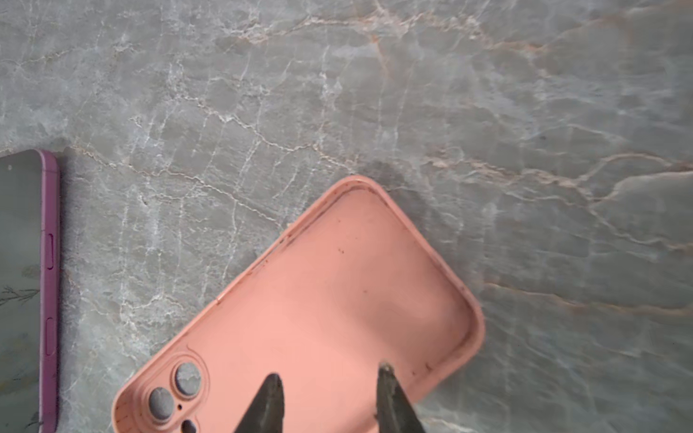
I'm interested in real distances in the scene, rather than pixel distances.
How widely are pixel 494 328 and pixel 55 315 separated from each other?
21.1 cm

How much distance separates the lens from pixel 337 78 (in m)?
0.141

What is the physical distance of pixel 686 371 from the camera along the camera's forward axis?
105 millimetres

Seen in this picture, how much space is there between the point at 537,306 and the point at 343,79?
0.365ft

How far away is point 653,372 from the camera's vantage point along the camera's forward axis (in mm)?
107

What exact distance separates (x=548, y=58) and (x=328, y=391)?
0.472ft

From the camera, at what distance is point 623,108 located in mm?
115

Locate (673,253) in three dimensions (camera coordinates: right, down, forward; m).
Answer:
(0.103, 0.011, 0.108)

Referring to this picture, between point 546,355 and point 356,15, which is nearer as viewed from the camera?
point 546,355

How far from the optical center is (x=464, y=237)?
0.123 metres

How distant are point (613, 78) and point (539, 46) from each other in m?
0.026

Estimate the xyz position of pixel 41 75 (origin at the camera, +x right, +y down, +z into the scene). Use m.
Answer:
(-0.192, -0.083, 0.188)

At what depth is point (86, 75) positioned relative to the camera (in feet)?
0.585

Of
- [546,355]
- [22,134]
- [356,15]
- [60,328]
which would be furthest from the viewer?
[22,134]

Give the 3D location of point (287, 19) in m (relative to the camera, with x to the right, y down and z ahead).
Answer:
(-0.028, -0.088, 0.150)

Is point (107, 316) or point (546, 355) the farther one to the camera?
point (107, 316)

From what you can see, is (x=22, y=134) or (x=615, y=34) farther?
(x=22, y=134)

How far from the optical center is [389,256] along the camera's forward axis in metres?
0.125

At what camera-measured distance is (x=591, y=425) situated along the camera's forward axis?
109 millimetres

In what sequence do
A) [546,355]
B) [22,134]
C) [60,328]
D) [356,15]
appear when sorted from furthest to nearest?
[22,134] → [60,328] → [356,15] → [546,355]

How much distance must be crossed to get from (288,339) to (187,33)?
154 millimetres

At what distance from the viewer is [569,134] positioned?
0.118m

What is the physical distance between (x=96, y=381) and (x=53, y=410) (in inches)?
1.09
